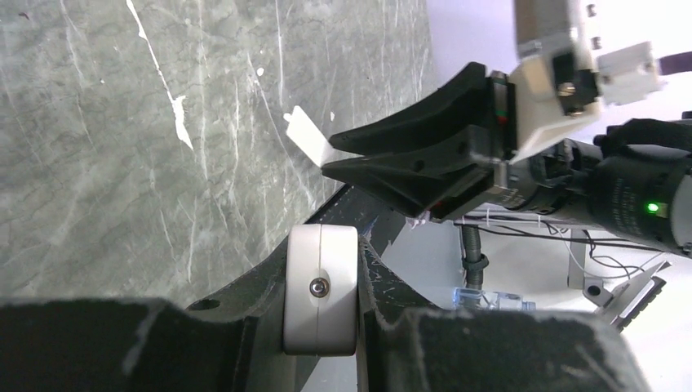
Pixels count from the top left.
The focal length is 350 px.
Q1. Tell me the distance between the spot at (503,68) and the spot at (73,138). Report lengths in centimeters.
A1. About 70.6 centimetres

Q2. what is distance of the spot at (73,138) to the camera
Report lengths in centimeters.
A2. About 16.3 centimetres

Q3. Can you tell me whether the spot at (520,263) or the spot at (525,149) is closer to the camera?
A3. The spot at (525,149)

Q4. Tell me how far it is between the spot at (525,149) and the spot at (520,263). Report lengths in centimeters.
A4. About 87.0 centimetres

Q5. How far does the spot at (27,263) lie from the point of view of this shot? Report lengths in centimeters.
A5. About 14.9 centimetres

